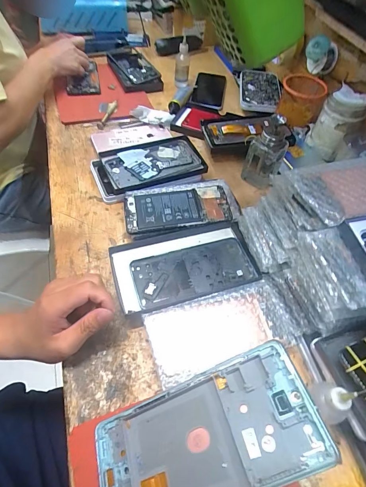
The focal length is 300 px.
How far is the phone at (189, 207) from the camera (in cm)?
46.9
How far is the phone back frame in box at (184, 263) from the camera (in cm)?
41.8
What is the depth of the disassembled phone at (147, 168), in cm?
53.8
